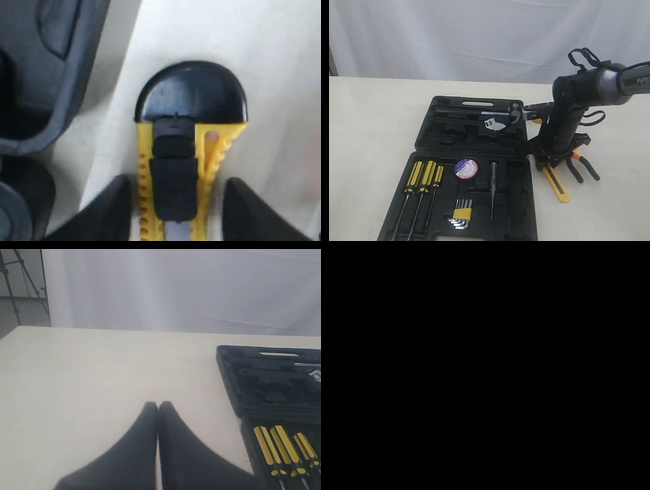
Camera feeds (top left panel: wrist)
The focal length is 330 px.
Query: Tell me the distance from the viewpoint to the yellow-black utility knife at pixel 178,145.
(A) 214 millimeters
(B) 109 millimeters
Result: B
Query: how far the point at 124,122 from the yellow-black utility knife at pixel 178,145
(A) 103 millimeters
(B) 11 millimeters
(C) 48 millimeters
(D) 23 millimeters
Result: D
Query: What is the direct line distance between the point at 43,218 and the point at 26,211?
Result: 11 millimeters
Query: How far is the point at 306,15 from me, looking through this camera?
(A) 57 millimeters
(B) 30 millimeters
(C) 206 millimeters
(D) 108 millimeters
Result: D
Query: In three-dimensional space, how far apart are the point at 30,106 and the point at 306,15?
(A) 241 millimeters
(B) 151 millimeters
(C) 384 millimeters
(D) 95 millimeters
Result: D
